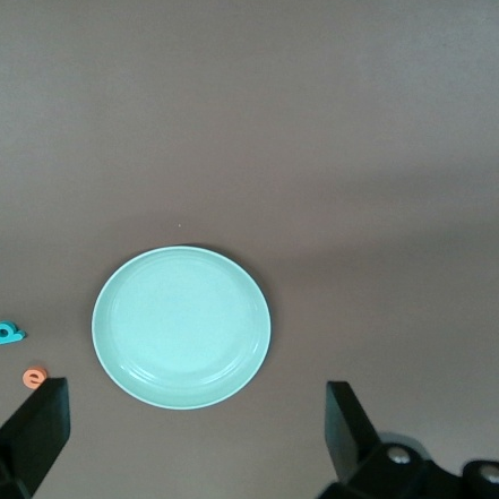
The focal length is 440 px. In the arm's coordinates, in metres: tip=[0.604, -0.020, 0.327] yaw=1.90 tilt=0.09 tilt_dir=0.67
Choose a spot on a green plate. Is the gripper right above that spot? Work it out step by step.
Green plate: at (179, 325)
Spot straight below the gripper: (207, 225)
Offset right in the image: about -0.036 m
Offset up in the image: about -0.118 m
Image right, in the arm's axes = (cos(yaw), sin(yaw)) = (cos(1.90), sin(1.90)) = (-0.323, 0.946)
Image up, in the arm's axes = (-sin(yaw), cos(yaw)) = (-0.946, -0.323)
Move = offset right * image right + offset up * image up = -0.036 * (-0.323, 0.946) + (-0.118) * (-0.946, -0.323) = (0.123, 0.004) m
New position = tip + move = (0.604, -0.020) + (0.123, 0.004) = (0.727, -0.016) m
Length of the move = sqrt(0.123^2 + 0.004^2) = 0.123 m
Lined up (within 0.02 m)? 0.123 >= 0.02, so no
